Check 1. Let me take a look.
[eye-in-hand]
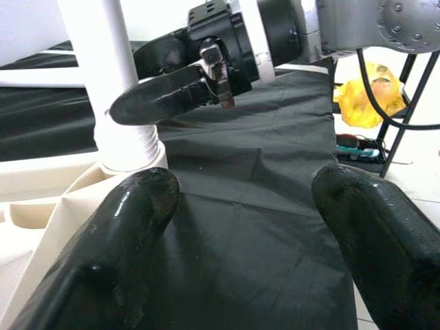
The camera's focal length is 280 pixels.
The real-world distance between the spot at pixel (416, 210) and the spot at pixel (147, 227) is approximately 6.5 cm.
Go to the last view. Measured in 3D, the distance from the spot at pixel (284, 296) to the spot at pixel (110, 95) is 18.0 cm.
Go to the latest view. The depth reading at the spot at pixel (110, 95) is 19.1 cm.
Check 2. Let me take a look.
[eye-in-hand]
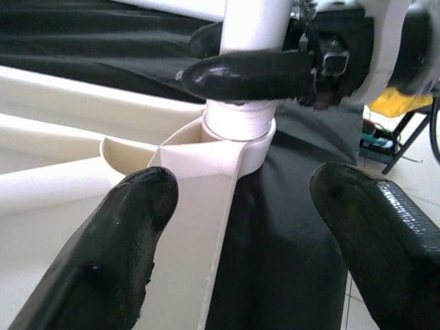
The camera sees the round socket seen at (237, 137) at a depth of 19.4 cm.
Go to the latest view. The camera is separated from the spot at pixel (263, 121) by 19.0 cm.
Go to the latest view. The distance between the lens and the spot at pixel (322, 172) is 9.5 cm.
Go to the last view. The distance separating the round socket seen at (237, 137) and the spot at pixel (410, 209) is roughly 13.7 cm.
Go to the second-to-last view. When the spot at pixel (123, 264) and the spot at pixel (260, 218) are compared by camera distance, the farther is the spot at pixel (260, 218).
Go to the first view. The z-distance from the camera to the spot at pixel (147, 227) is 7.4 cm.
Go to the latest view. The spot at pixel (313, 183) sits 10.1 cm from the camera.
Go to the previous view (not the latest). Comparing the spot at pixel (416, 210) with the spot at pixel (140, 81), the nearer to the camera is the spot at pixel (416, 210).
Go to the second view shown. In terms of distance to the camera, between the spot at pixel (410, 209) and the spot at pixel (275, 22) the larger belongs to the spot at pixel (275, 22).
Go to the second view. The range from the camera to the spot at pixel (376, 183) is 7.3 cm.
